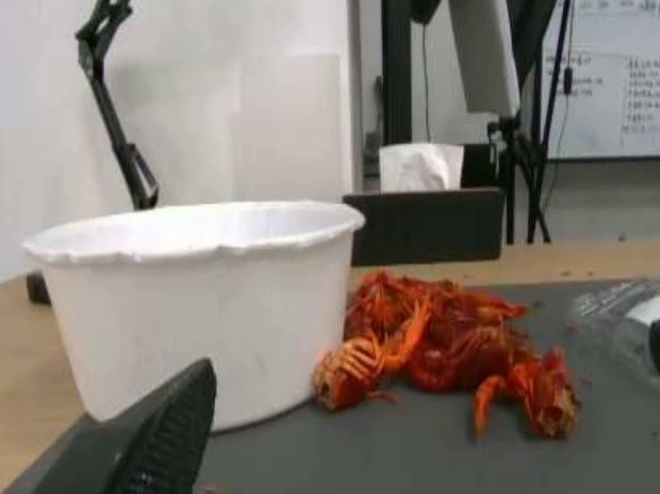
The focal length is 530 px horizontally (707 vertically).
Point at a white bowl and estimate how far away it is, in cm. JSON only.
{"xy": [198, 298], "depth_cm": 29.3}
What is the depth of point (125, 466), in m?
0.084
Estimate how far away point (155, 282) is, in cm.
28.7
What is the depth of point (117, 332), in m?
0.301
